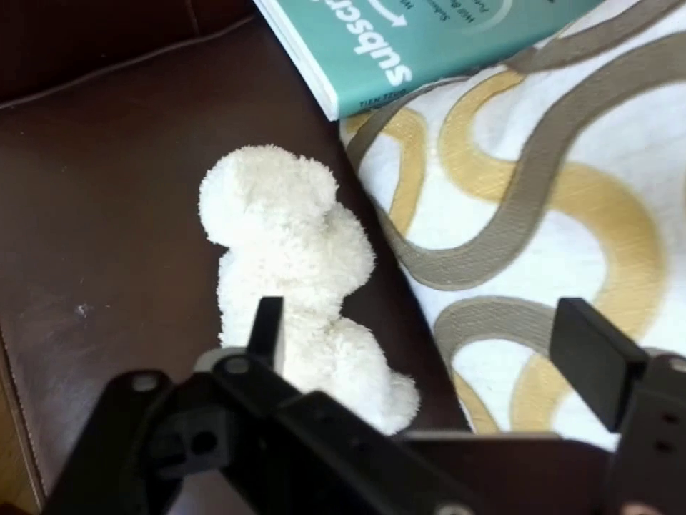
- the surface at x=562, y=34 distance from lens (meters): 0.262
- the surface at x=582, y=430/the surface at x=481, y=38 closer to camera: surface at x=582, y=430
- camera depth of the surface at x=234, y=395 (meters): 0.105
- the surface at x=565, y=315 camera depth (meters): 0.157
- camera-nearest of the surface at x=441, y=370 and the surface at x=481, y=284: surface at x=481, y=284
